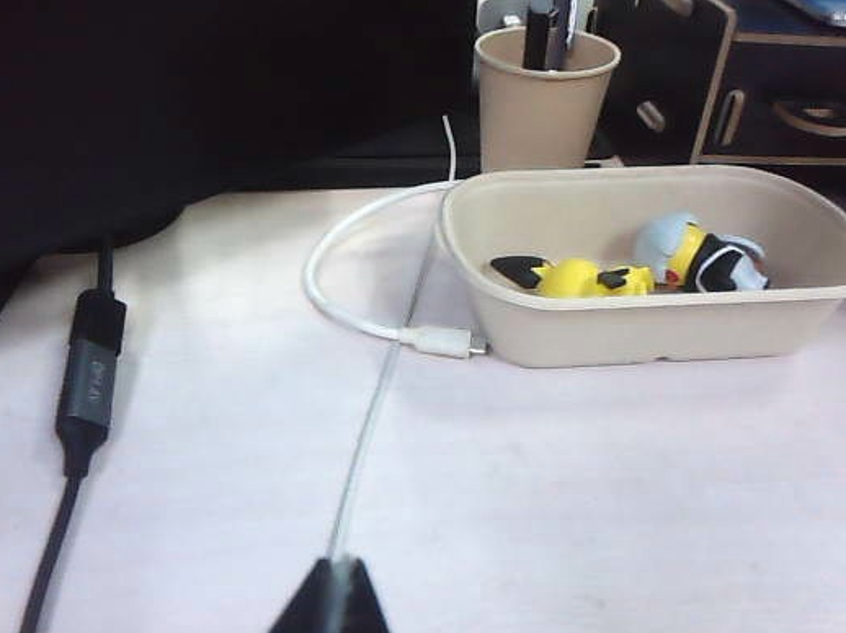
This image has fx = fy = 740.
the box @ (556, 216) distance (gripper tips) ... 31 centimeters
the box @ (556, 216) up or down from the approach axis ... down
